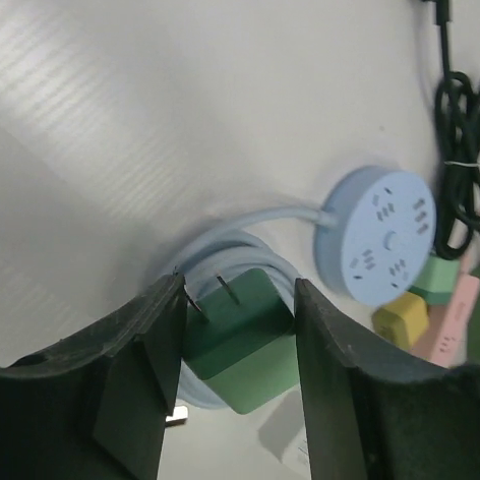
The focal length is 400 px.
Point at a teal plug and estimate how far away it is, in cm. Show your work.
Position in the image: (435, 284)
Endpoints: (426, 300), (450, 260)
Span in the image = sqrt((450 - 426)^2 + (300 - 260)^2) = 47 px
Physical span: about 4.5 cm
Depth = focal length * physical span / span in the image = 400 * 4.5 / 47 = 38.3 cm
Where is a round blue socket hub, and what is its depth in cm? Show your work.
Position in the image: (369, 256)
Endpoints: (353, 298), (396, 169)
Span in the image = sqrt((396 - 353)^2 + (298 - 169)^2) = 136 px
Physical span: about 10.0 cm
Depth = focal length * physical span / span in the image = 400 * 10.0 / 136 = 29.4 cm
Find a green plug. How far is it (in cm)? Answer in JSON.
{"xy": [239, 343], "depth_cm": 13.8}
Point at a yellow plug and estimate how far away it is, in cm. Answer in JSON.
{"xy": [402, 321], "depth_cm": 34.8}
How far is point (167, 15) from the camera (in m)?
0.208
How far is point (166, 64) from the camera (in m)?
0.213
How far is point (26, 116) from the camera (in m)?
0.185
